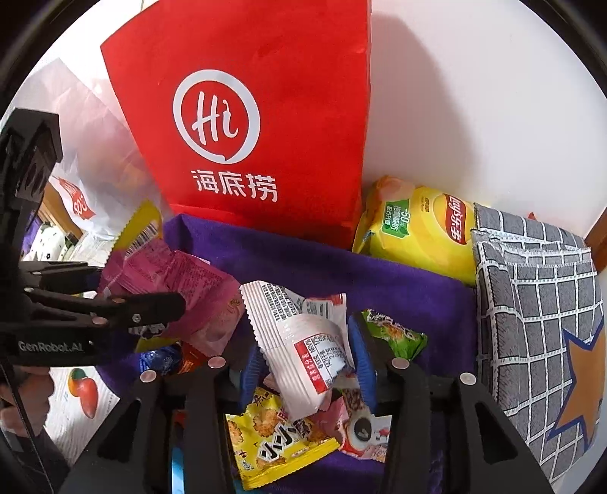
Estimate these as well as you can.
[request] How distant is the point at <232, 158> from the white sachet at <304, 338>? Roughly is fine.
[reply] 15 centimeters
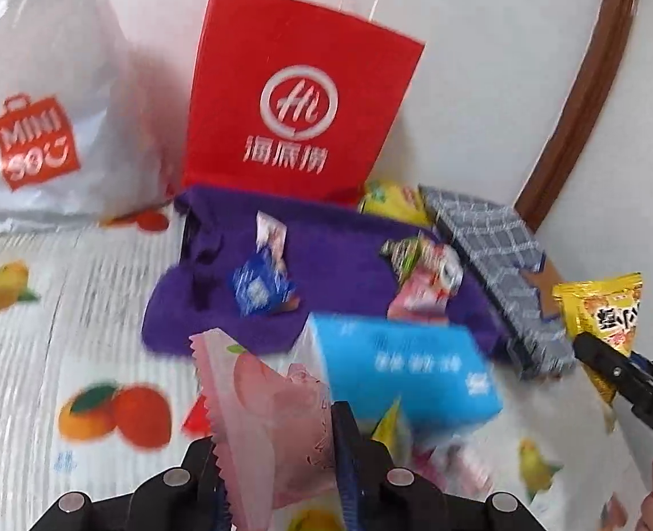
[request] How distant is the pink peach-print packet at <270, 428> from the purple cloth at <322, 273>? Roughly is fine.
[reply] 30 centimeters
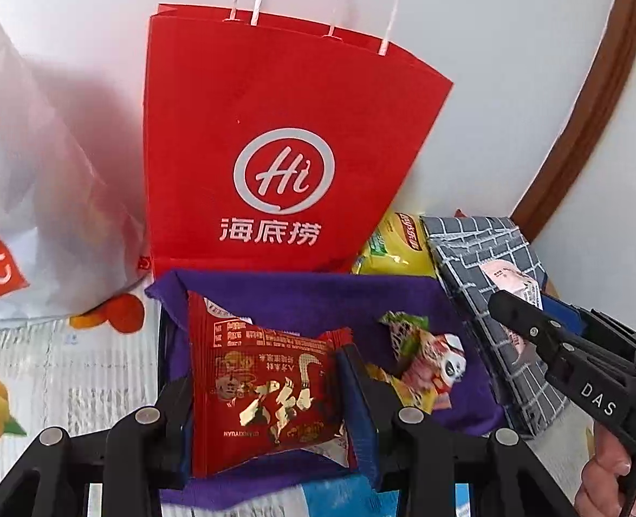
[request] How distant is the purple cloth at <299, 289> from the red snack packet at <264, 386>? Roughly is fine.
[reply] 27 centimeters
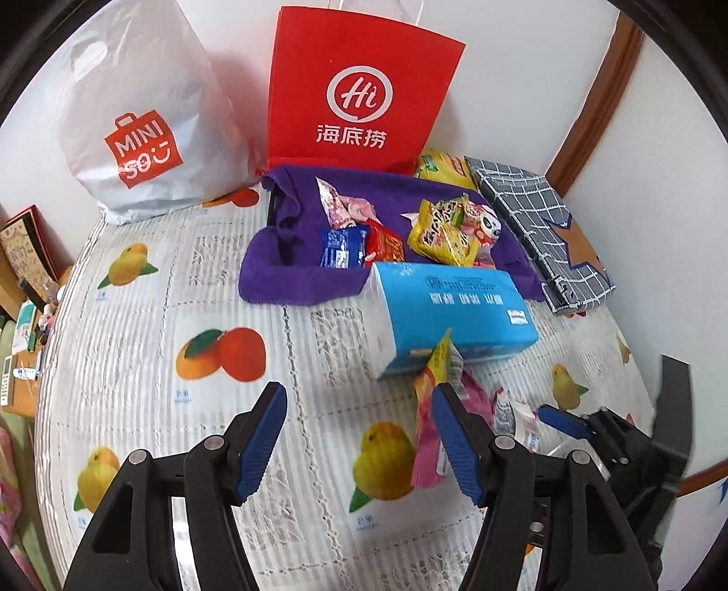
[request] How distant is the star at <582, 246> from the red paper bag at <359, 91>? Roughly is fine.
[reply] 51 centimeters
